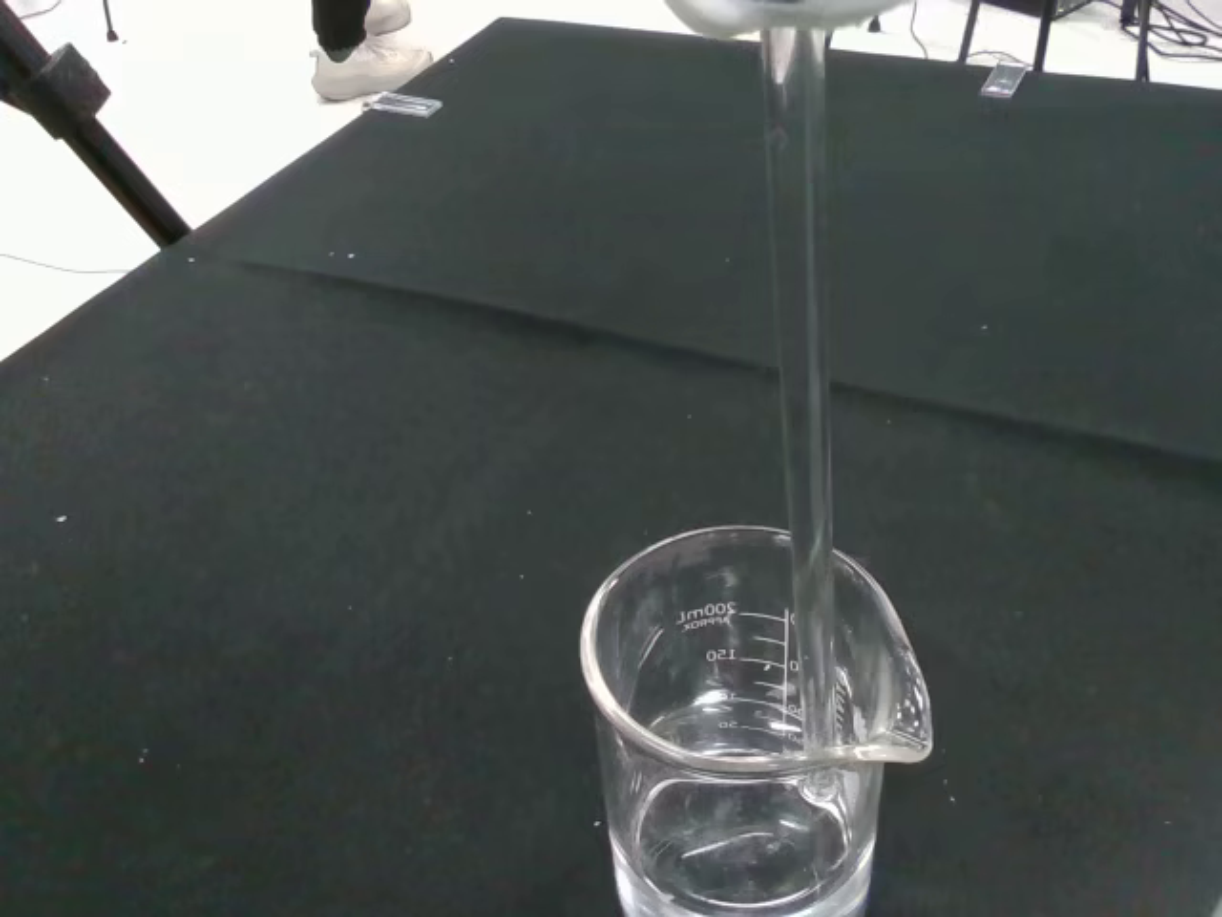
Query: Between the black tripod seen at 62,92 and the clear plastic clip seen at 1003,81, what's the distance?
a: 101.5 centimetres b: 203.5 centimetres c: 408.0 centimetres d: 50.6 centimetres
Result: d: 50.6 centimetres
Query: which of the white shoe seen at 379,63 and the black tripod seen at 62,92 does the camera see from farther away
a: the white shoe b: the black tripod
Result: a: the white shoe
